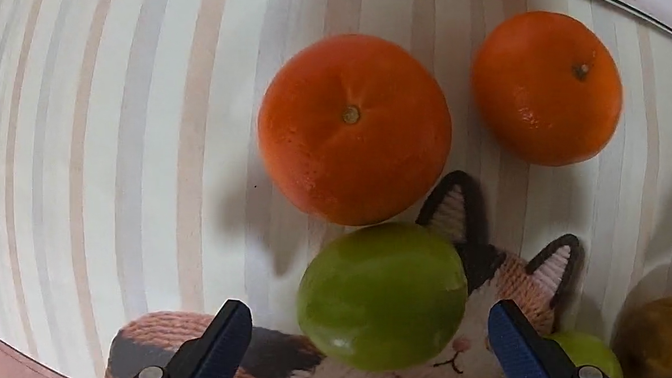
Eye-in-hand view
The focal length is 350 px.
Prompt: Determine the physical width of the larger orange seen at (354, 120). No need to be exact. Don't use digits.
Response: six centimetres

